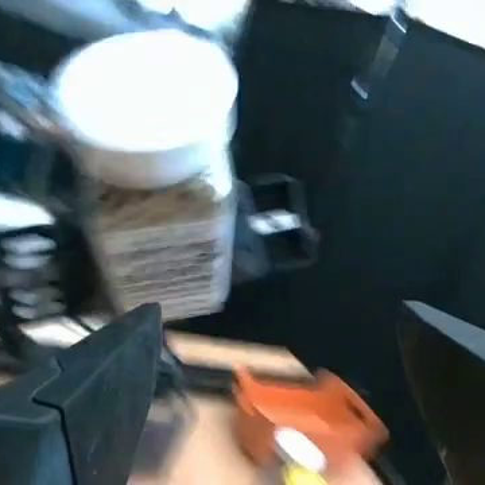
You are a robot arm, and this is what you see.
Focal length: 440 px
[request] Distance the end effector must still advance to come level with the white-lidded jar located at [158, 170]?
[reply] 71 mm.
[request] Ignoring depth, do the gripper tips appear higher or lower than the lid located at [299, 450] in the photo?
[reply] Higher.
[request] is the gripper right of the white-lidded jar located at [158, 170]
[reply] Yep.
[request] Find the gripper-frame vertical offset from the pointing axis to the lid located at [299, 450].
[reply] Down by 319 mm.
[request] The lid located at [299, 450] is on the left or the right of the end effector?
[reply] Right.
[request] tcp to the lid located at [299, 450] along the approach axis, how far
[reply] 267 mm.
